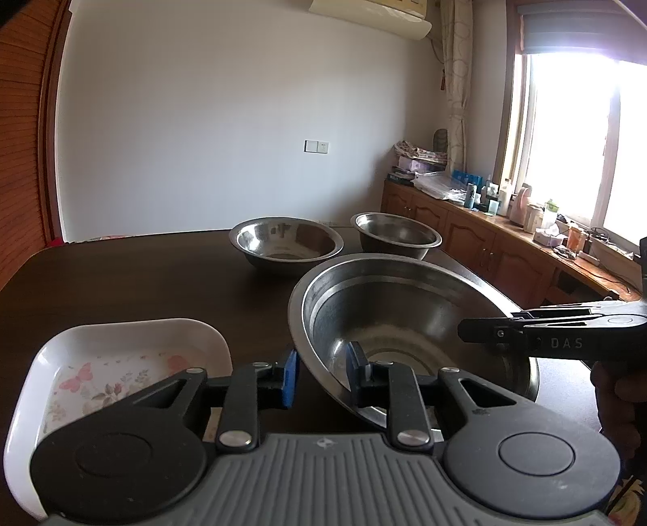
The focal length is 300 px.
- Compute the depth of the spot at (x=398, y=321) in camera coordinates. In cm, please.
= 22.8
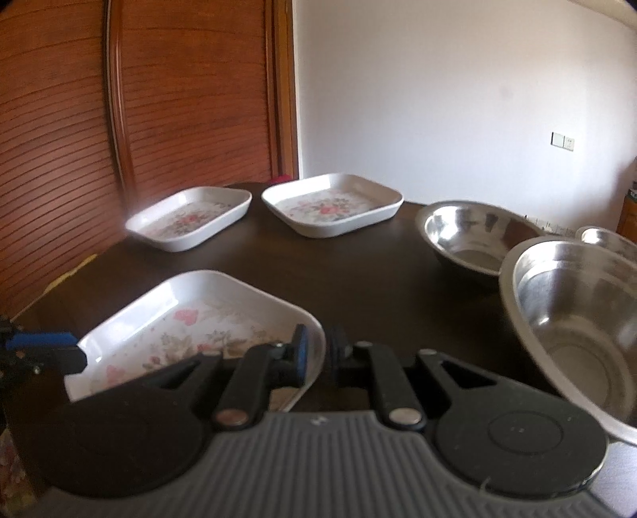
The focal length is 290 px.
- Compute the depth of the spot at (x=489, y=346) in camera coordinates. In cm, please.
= 17.1
